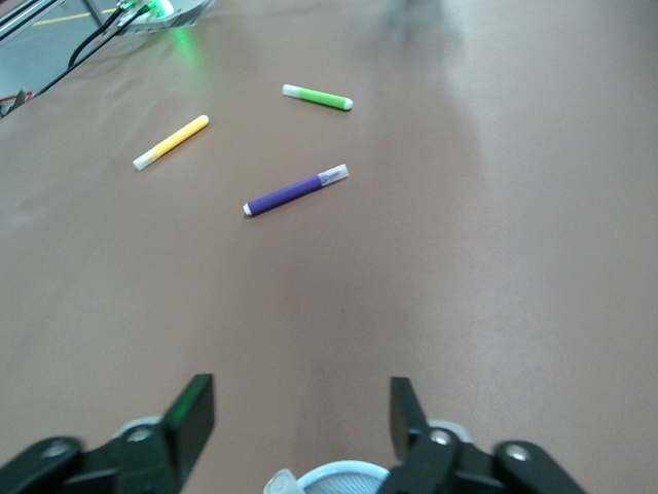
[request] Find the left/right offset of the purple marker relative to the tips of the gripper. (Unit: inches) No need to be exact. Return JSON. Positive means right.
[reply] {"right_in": -2}
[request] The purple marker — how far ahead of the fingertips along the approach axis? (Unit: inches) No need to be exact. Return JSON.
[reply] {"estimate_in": 12}
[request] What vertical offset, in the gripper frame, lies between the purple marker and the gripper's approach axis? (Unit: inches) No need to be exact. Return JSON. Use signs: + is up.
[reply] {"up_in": 3}
